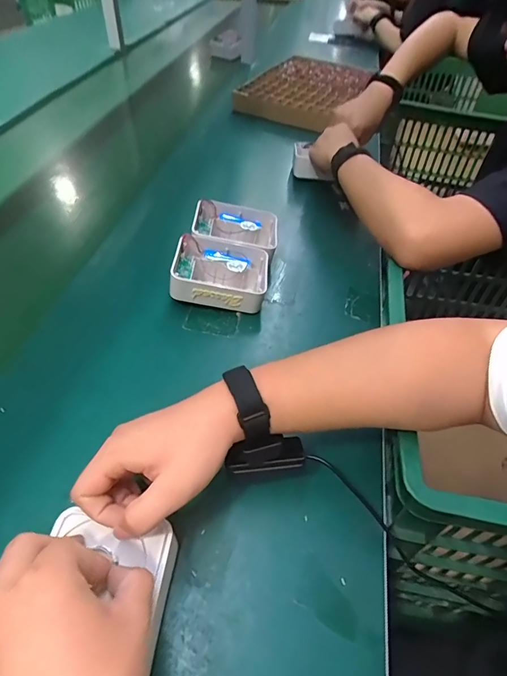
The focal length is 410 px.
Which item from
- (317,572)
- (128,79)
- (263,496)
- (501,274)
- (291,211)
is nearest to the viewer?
(317,572)

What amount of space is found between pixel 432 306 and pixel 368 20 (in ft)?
4.466

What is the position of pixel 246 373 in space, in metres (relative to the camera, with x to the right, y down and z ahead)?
(-0.006, 0.030, 0.345)

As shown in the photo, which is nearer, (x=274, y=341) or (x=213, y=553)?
(x=213, y=553)

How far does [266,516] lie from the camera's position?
388mm

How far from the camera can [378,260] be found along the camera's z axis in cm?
65.8

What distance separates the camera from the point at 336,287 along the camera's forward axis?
0.619 m

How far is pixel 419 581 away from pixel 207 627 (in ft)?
1.101

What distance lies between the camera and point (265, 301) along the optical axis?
0.586 meters

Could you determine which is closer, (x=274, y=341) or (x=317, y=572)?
(x=317, y=572)

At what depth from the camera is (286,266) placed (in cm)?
63.1

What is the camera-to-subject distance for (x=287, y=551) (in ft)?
1.220

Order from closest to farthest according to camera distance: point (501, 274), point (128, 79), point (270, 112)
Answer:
point (501, 274) → point (270, 112) → point (128, 79)

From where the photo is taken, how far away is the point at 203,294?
53.9 cm

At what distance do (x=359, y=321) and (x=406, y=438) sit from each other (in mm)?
235

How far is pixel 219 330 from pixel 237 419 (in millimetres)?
230

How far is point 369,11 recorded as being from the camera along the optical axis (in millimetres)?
1480

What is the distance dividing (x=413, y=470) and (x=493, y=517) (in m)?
0.066

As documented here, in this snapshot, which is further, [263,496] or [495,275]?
[495,275]

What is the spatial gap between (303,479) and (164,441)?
153mm

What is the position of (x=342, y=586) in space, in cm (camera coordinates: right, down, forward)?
(7.6, 21.3, 35.2)

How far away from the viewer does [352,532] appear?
1.245 feet

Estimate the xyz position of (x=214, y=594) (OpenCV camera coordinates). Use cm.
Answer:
(-3.2, 21.4, 34.3)
